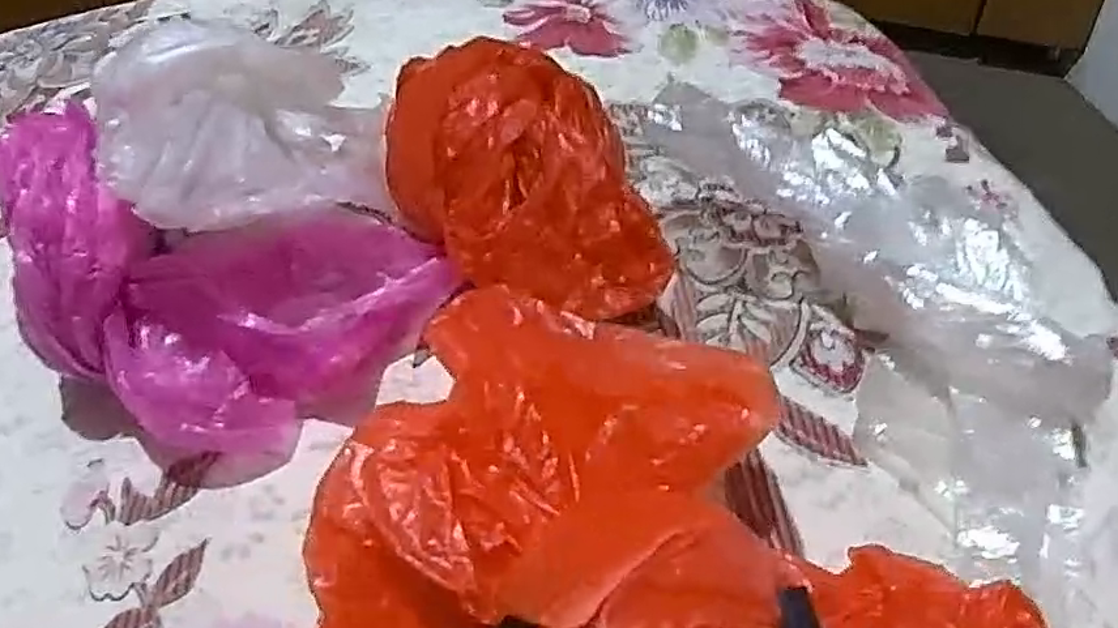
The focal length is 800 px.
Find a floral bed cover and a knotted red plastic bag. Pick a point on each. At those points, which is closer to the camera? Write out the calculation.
Floral bed cover: pixel (103, 594), depth ≈ 12.9 cm
Knotted red plastic bag: pixel (503, 153), depth ≈ 17.5 cm
Depths: 12.9 < 17.5
Answer: floral bed cover
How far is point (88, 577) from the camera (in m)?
0.130
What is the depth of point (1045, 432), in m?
0.191
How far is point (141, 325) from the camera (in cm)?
14.3
